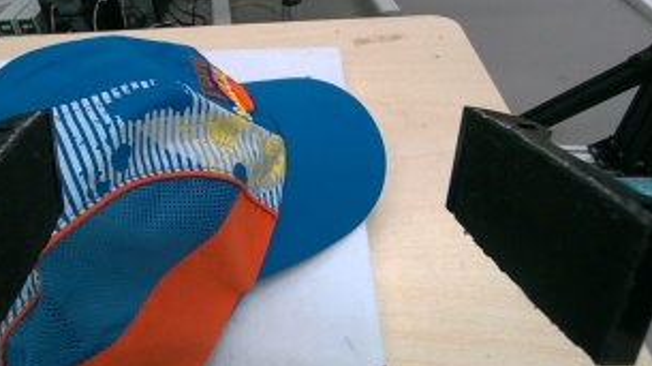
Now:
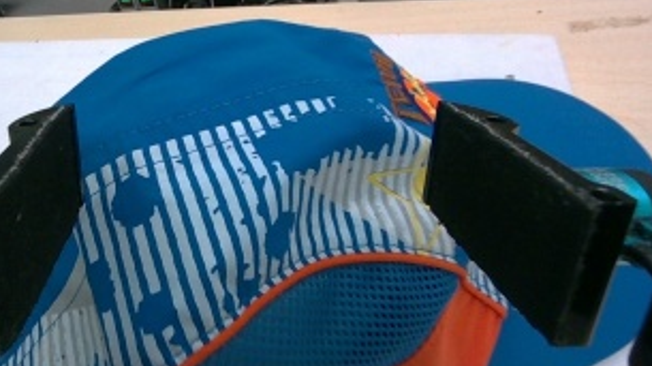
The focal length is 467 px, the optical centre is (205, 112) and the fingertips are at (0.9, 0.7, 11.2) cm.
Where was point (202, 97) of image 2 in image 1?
[71, 83]
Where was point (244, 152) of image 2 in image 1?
[98, 111]
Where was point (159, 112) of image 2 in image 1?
[43, 92]
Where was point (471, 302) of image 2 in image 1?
[250, 207]
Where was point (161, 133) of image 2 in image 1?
[46, 104]
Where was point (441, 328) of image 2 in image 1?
[231, 221]
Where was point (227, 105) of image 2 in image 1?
[88, 87]
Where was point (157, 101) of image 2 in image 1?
[41, 87]
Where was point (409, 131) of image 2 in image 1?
[202, 99]
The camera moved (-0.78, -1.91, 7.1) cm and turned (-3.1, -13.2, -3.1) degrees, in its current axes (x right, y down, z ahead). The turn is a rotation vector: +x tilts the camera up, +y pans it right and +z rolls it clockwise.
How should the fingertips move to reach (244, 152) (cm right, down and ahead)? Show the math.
In image 1: (98, 111)
Lens distortion: small
Corrected for the turn = (98, 111) rotated by (3.1, 13.2, 3.1) degrees = (208, 83)
Disparity in y = 83 − 152 = -69 px
Pixels from centre = 83 − 112 = -29 px
Depth = (focal length × move down − pixels from centre × move ahead) ÷ disparity = (467 × (-1.91) − (-29) × 7.1) ÷ (-69) = (-891.97 − (-205.9)) ÷ (-69) = -686.07 ÷ (-69) = 9.9 cm
Right of the camera = (x − centre x) × depth ÷ focal length = (244 − 205) × 9.9 ÷ 467 = 0.8 cm
Down from the camera = (y − centre y) × depth ÷ focal length = (152 − 112) × 9.9 ÷ 467 = 0.8 cm
Offset = (right, down, depth) − fingertips = (0.8, 0.8, 9.9) − (0.9, 0.7, 11.2) = (-0.1, 0.1, -1.3) cm
Would the fingertips close on that exact spot? yes
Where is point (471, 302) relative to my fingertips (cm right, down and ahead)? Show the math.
In image 1: (250, 207)
Lens distortion: small
Corrected for the turn = (250, 207) rotated by (3.1, 13.2, 3.1) degrees = (357, 190)
Disparity in x = 357 − 471 = -114 px
Pixels from centre = 357 − 205 = 152 px
Depth = (focal length × move right − pixels from centre × move ahead) ÷ disparity = (467 × (-0.78) − 152 × 7.1) ÷ (-114) = (-364.26 − 1079.2) ÷ (-114) = -1443.46 ÷ (-114) = 12.7 cm
Right of the camera = (x − centre x) × depth ÷ focal length = (471 − 205) × 12.7 ÷ 467 = 7.2 cm
Down from the camera = (y − centre y) × depth ÷ focal length = (302 − 112) × 12.7 ÷ 467 = 5.2 cm
Offset = (right, down, depth) − fingertips = (7.2, 5.2, 12.7) − (0.9, 0.7, 11.2) = (6.3, 4.5, 1.5) cm
Would the fingertips close on that exact spot? no
